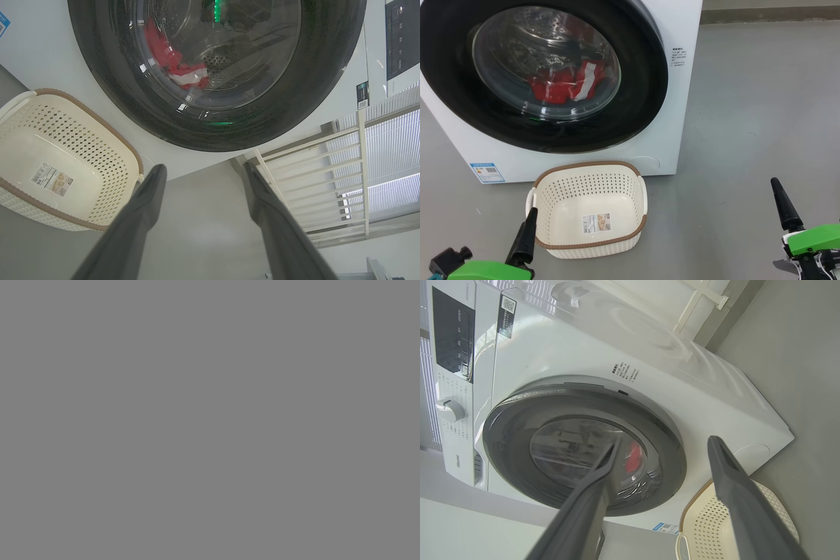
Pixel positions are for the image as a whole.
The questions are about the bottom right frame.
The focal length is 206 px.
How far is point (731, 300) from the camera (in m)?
1.07
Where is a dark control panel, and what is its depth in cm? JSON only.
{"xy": [453, 333], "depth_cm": 35.0}
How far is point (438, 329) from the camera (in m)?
0.35
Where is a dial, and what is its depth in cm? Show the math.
Position in the image: (450, 410)
Edges: (446, 398), (454, 421)
Apparent span = sqrt((454 - 446)**2 + (421 - 398)**2) = 24 px
Actual span ~ 5.3 cm
Depth = focal length * actual span / apparent span = 206 * 5.3 / 24 = 45.5 cm
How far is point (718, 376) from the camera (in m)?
0.59
